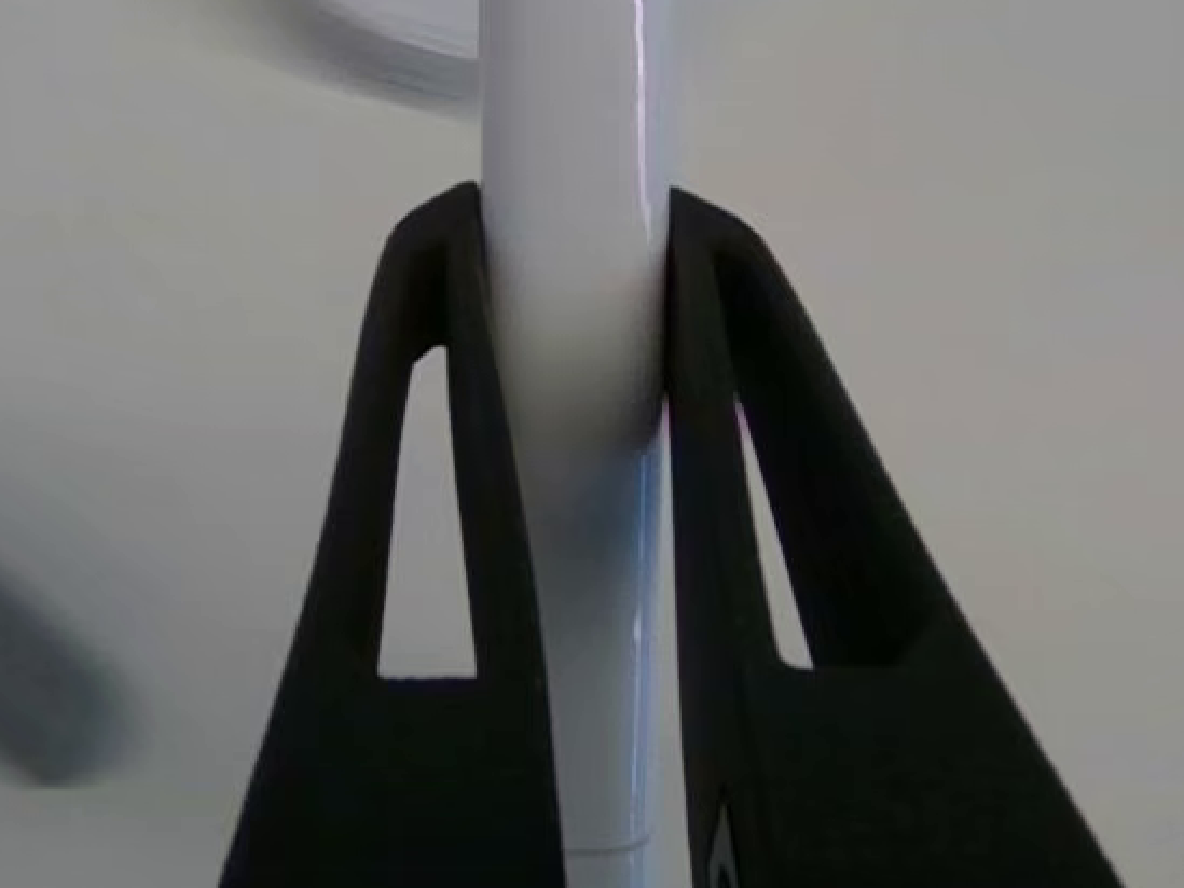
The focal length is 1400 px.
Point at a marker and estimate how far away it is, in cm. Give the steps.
Pixel: (576, 48)
Edges: (484, 205), (667, 205)
Size in pixels = 667 - 484 = 183 px
True size ≈ 1.5 cm
Distance = focal length · true size / size in pixels = 1400 · 1.5 / 183 = 11.5 cm
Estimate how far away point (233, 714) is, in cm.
26.4
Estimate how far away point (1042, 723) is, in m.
0.28
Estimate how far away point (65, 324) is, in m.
0.27
